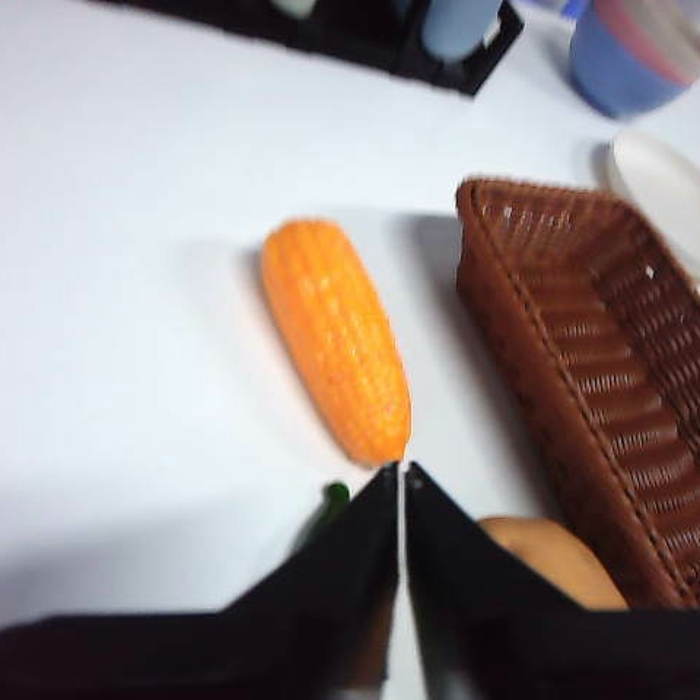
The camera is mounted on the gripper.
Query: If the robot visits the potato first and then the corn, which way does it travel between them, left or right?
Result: Left.
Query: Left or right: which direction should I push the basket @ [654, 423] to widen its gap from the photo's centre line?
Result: Right.
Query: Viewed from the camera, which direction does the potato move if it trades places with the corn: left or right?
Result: Left.
